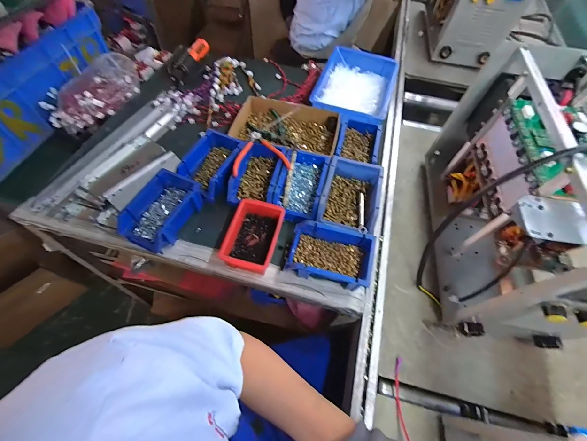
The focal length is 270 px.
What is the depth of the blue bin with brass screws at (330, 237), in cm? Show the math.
Edge pixels: (292, 244), (373, 264)
Real size ~ 16.7 cm
Size in pixels = sqrt((373 - 292)**2 + (264 - 244)**2) = 83 px
Distance from the camera = focal length * real size / size in pixels = 270 * 16.7 / 83 = 54.3 cm
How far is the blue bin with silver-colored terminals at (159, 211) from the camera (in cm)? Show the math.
Edge pixels: (187, 178), (134, 243)
Real size ~ 17.7 cm
Size in pixels = sqrt((187 - 134)**2 + (243 - 178)**2) = 84 px
Distance from the camera = focal length * real size / size in pixels = 270 * 17.7 / 84 = 56.9 cm
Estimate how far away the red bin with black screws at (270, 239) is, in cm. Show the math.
Edge pixels: (263, 201), (240, 269)
Real size ~ 14.8 cm
Size in pixels = sqrt((263 - 240)**2 + (269 - 201)**2) = 72 px
Distance from the camera = focal length * real size / size in pixels = 270 * 14.8 / 72 = 55.5 cm
